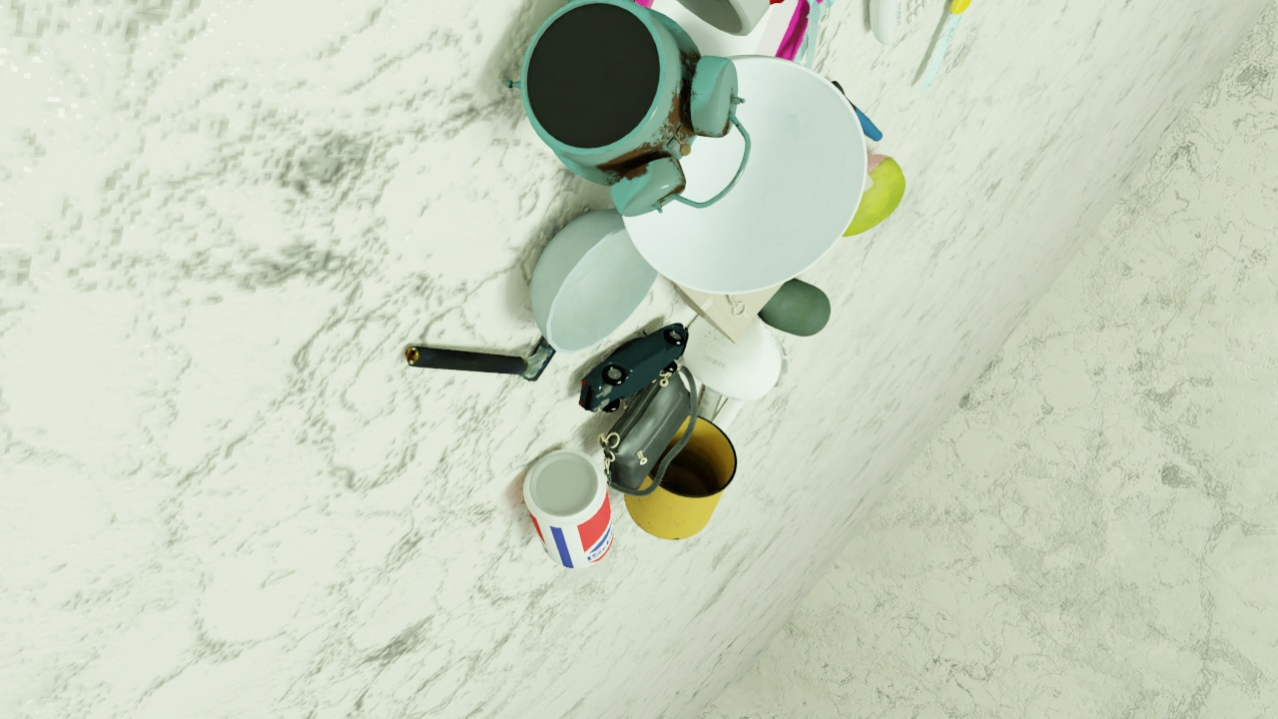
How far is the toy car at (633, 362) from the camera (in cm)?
75.6
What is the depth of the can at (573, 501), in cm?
82.0
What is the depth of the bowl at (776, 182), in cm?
55.3
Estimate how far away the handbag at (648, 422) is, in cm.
82.7
